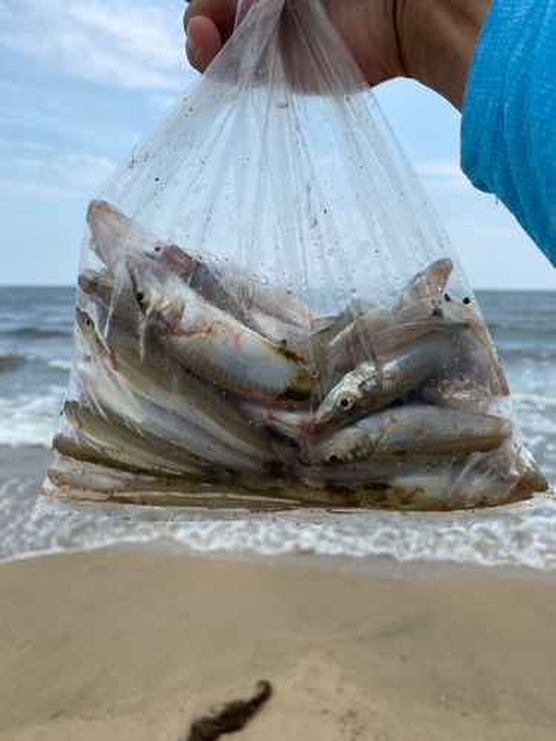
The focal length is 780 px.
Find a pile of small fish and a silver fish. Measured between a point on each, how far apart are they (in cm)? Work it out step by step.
Pile of small fish: at (276, 389), depth: about 41.4 cm
Silver fish: at (412, 436), depth: about 41.5 cm
Difference across the image: about 7.7 cm
Depth difference = 41.5 - 41.4 = 0.1 cm
Distance = sqrt(difference across the image^2 + depth difference^2) = sqrt(7.7^2 + 0.1^2) = 7.7 cm
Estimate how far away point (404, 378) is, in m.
0.428
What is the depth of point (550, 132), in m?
0.347
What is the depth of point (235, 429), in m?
0.421
